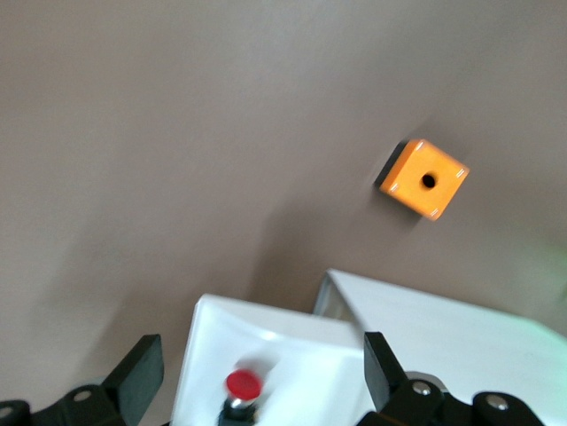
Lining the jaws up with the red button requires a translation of 3 cm to the left and 13 cm down.
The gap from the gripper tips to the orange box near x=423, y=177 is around 34 cm.
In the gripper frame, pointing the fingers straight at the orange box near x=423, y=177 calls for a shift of 19 cm to the right and 7 cm up.
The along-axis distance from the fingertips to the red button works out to 16 cm.
